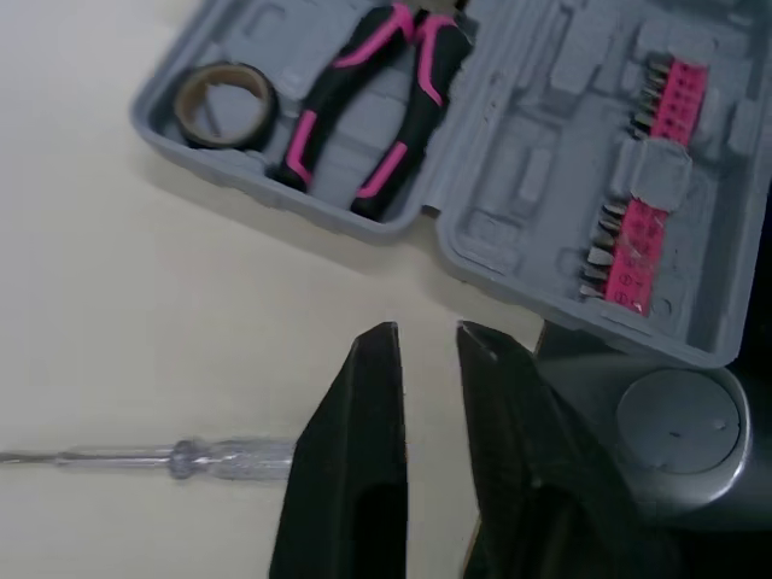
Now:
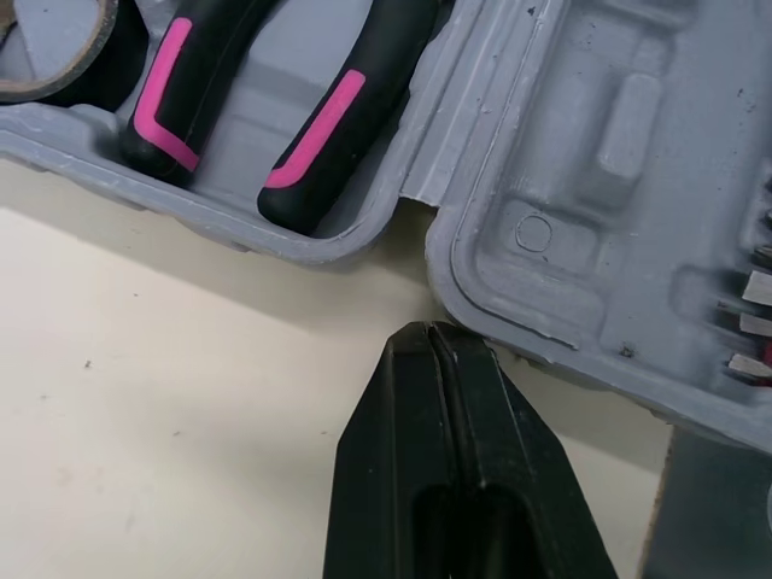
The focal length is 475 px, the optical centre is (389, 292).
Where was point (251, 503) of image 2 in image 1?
[337, 363]
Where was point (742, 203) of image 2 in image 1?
[590, 216]
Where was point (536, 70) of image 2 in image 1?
[488, 147]
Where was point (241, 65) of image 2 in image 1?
[331, 134]
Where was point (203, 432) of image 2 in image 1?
[310, 326]
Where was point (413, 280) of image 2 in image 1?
[423, 251]
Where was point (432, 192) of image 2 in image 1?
[438, 203]
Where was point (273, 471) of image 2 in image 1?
[349, 347]
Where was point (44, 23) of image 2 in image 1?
[225, 106]
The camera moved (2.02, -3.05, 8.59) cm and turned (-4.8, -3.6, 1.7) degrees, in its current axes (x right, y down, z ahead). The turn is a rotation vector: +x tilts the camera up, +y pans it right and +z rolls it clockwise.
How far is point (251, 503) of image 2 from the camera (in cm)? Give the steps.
Same point in image 1: (337, 363)
Lens distortion: small
With the camera's turn undone = (337, 363) rotated by (4.8, 3.6, -1.7) degrees = (369, 324)
Shift in y = 324 - 503 = -179 px
Pixels from centre = 324 - 292 = 32 px
Depth = (focal length * move down - pixels from centre * move ahead) / shift = (475 * (-3.05) - 32 * 8.59) / (-179) = (-1448.75 - 274.88) / (-179) = -1723.63 / (-179) = 9.6 cm
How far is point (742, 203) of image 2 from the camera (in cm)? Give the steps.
Same point in image 1: (590, 216)
Lens distortion: small
With the camera's turn undone = (590, 216) rotated by (4.8, 3.6, -1.7) degrees = (627, 165)
Shift in x = 627 - 742 = -115 px
Pixels from centre = 627 - 389 = 238 px
Depth = (focal length * move right - pixels from centre * move ahead) / shift = (475 * 2.02 - 238 * 8.59) / (-115) = (959.5 - 2044.42) / (-115) = -1084.92 / (-115) = 9.4 cm
